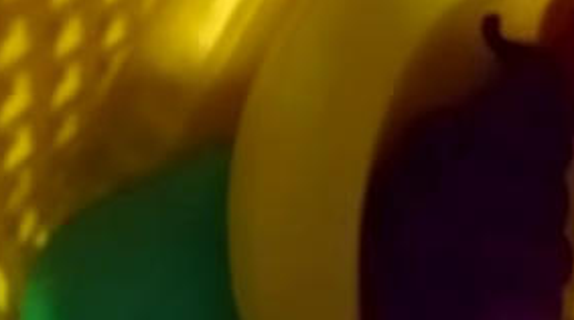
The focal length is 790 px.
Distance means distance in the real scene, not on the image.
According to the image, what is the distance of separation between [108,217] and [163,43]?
46 mm

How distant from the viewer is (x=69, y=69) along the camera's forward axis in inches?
6.46

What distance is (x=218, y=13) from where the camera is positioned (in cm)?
19.6

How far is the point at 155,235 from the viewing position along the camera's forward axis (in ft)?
0.579

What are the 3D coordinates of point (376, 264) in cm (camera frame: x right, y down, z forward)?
(2.0, 2.4, 17.7)

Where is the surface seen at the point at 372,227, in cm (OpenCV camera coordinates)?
(2.0, 1.6, 18.2)

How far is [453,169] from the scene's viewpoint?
0.572ft

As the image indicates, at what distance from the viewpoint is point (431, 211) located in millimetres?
173

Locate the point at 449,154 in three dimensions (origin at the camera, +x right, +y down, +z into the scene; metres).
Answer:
(0.037, -0.001, 0.177)

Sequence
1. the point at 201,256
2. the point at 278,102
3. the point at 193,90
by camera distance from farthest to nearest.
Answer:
the point at 193,90 > the point at 201,256 > the point at 278,102

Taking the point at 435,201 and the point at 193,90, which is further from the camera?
the point at 193,90

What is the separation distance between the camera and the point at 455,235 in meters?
0.171

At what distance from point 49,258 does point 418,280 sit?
8.7cm

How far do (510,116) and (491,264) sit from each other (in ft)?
0.113

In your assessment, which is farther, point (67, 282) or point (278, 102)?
point (67, 282)

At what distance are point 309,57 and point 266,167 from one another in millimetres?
23

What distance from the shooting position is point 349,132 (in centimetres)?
15.2

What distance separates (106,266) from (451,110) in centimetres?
9.0

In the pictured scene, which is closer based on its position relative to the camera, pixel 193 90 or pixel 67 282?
pixel 67 282

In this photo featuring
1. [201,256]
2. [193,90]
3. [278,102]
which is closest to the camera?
[278,102]

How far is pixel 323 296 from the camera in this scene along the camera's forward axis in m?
0.154

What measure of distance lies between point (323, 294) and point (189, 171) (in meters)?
0.053

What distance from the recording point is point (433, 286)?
6.74 inches
